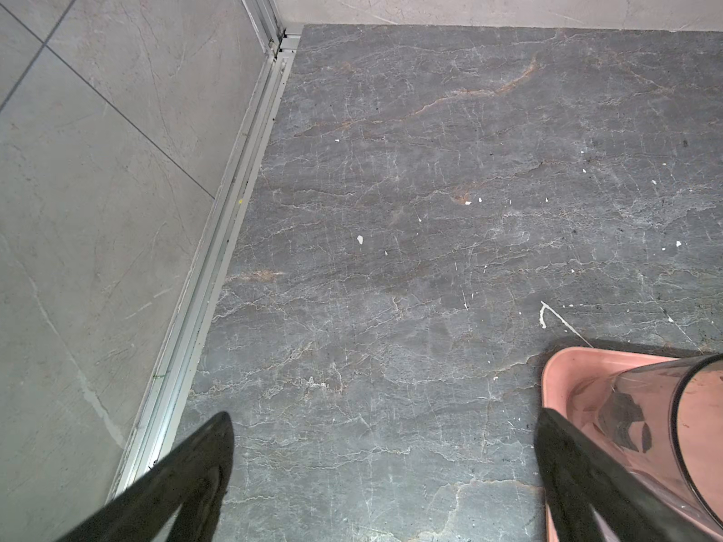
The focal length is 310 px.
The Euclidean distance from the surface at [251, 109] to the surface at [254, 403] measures 15.9 inches.
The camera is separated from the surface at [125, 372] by 14.3 inches.
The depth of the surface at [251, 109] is 19.3 inches.
